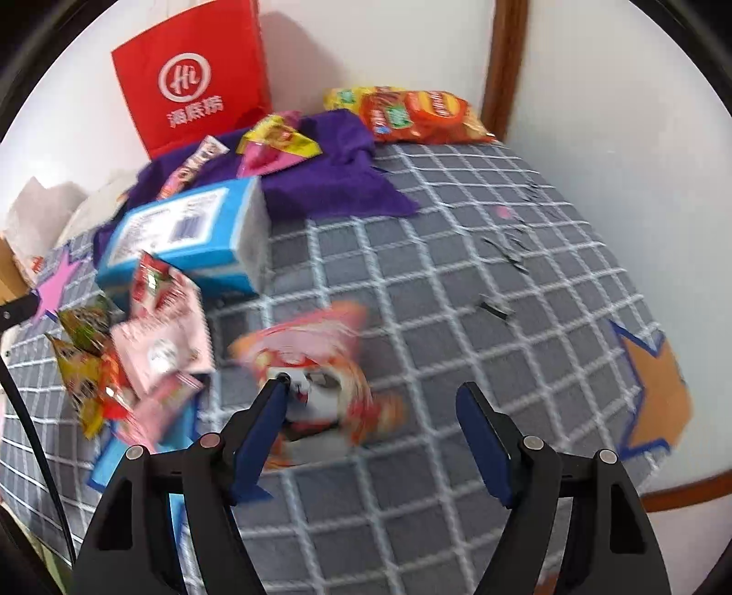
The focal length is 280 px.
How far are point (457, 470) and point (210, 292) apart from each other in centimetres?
21.2

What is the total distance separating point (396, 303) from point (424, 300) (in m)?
0.021

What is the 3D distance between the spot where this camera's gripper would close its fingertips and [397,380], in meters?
0.043

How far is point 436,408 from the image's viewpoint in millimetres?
159

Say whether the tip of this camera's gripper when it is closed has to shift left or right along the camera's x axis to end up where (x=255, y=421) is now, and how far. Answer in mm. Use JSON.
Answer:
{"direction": "left", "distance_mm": 38}

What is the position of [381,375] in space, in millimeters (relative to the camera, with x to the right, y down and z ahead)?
(6, 39, 172)

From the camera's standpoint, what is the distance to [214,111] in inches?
11.72

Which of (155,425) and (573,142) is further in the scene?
(573,142)

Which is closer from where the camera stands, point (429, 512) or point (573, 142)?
point (429, 512)

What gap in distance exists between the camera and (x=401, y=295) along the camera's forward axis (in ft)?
0.675

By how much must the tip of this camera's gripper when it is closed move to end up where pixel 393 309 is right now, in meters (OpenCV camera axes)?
(0.014, -0.038, 0.070)

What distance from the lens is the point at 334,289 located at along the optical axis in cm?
20.8

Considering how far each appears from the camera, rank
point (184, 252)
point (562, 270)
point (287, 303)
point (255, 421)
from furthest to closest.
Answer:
point (562, 270) > point (287, 303) > point (184, 252) > point (255, 421)

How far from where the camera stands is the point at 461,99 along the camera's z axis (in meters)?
0.328

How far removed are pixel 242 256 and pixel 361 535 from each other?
189mm

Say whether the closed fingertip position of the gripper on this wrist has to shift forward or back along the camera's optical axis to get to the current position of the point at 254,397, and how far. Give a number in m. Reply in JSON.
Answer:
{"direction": "forward", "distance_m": 0.032}

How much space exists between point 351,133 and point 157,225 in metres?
0.247

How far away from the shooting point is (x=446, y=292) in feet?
0.678

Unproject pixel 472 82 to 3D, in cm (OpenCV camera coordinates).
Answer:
(22.6, -51.0, 44.1)

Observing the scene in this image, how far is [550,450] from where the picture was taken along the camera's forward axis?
0.203ft

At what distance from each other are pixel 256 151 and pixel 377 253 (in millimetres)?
205

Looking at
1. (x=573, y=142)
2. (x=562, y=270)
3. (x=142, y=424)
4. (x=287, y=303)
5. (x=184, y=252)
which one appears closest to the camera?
(x=142, y=424)

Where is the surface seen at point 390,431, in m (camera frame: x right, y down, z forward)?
(0.011, 0.069, 0.153)

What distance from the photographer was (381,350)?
182 mm

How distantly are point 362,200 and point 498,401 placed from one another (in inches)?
7.87

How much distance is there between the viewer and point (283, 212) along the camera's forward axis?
9.62 inches
